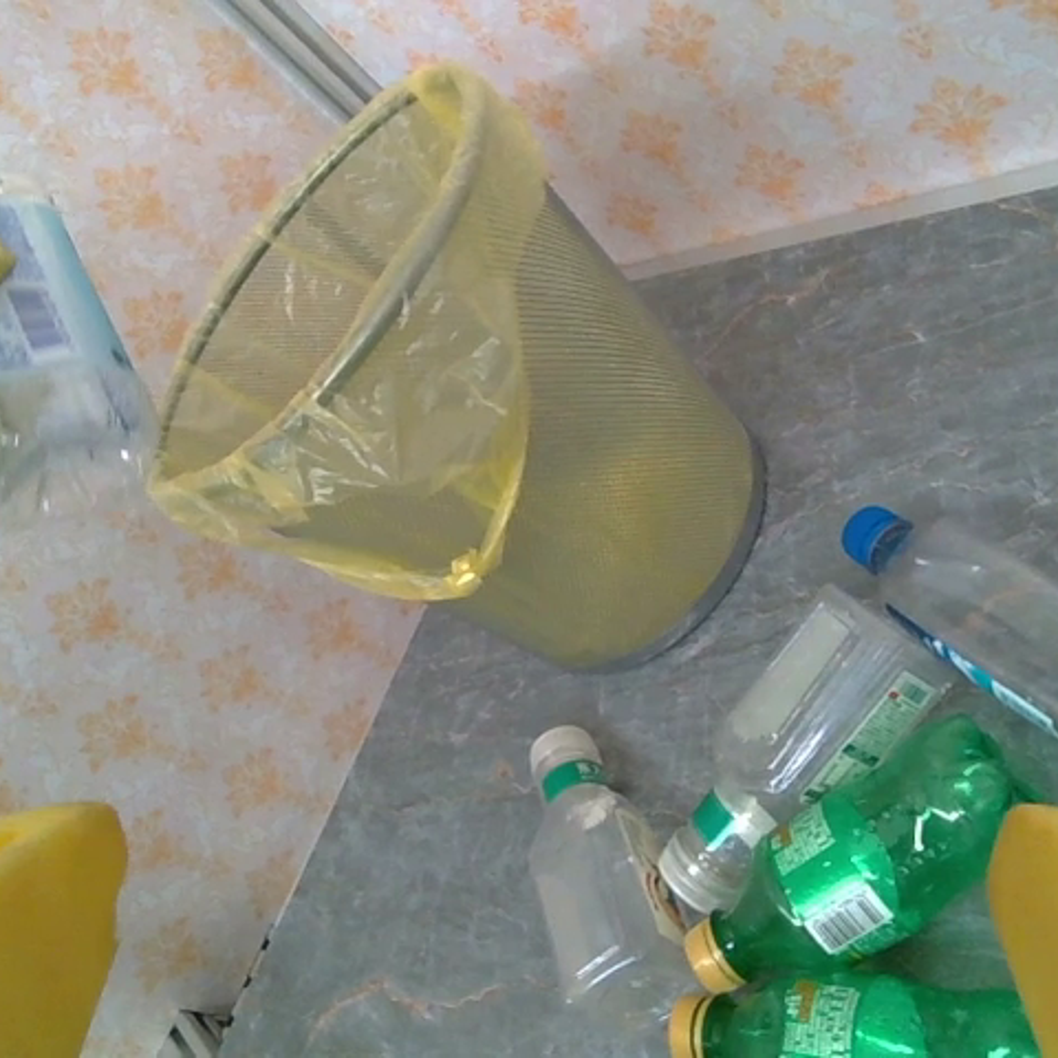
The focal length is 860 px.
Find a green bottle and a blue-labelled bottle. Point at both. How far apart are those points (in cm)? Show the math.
Green bottle: at (849, 880), depth ≈ 33.4 cm
Blue-labelled bottle: at (1026, 638), depth ≈ 34.0 cm
Difference across the image ≈ 11.8 cm
Depth difference = 34.0 − 33.4 = 0.6 cm
Total distance = √(difference across the image² + depth difference²) = √(11.8² + 0.6²) = 11.8 cm
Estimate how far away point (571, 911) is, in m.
0.410
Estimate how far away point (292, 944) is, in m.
0.633
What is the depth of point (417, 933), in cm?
55.5
